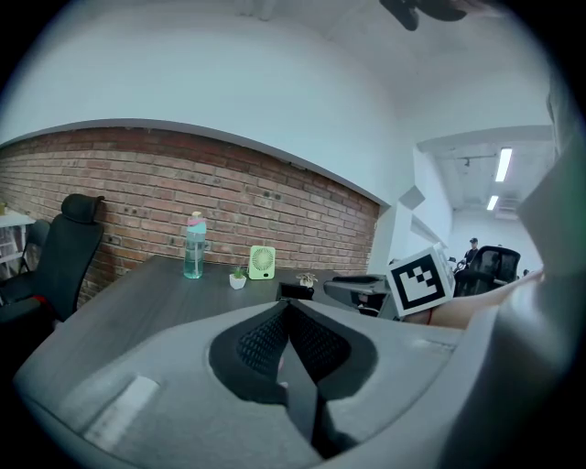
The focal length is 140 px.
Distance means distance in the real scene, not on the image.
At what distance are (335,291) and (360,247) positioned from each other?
1148mm

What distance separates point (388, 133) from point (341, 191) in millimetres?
916

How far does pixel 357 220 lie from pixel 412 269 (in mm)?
1134

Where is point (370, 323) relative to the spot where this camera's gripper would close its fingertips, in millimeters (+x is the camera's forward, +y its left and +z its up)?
(-42, -39, -1)

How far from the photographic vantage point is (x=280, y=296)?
0.338 metres

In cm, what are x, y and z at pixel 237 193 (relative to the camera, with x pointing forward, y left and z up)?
(74.1, 31.3, 22.4)

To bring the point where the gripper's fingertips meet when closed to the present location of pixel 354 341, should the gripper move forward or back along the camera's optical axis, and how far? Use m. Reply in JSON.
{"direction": "back", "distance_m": 0.056}

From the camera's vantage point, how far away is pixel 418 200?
113.5 centimetres

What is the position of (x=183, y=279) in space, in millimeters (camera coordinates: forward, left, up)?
(462, 444, -191)

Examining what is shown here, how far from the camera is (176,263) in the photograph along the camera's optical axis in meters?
0.575

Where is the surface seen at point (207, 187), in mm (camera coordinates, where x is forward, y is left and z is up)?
(668, 467, 251)

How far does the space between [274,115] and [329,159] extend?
0.419 m

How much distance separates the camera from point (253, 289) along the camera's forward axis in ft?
1.798

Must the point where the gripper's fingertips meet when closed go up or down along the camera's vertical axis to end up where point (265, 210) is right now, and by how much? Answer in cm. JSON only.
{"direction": "up", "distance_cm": 19.1}

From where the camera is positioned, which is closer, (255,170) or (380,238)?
(255,170)

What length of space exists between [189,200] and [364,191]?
3.936ft

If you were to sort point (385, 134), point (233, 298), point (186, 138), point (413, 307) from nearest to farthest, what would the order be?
point (413, 307) < point (233, 298) < point (186, 138) < point (385, 134)

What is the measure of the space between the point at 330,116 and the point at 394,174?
2.838 ft

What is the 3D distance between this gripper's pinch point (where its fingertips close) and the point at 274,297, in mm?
473

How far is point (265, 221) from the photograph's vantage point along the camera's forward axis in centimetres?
83.0

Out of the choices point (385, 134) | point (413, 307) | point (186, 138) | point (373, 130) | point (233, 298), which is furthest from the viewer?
point (385, 134)

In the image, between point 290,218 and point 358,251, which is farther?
point 358,251

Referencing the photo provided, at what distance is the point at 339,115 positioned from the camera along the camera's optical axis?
80.1 cm

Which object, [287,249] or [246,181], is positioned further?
[287,249]

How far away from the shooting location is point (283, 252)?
2.961 feet

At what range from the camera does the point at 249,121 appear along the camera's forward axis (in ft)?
1.911

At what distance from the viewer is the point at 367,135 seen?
936 millimetres
